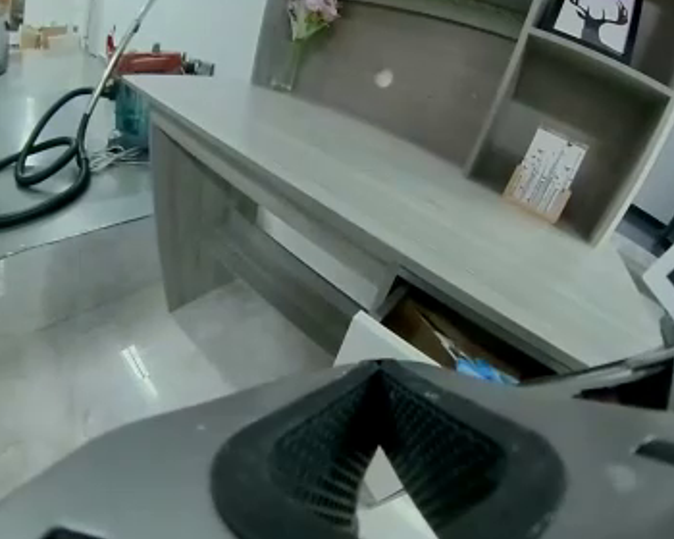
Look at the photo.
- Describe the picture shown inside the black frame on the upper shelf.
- dark antlered deer head on white
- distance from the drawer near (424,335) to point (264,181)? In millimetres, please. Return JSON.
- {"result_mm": 233}
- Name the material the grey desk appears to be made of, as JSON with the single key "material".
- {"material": "wood"}
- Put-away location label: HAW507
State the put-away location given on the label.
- The put-away location is HAW507.
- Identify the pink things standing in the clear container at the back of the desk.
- They are flowers.
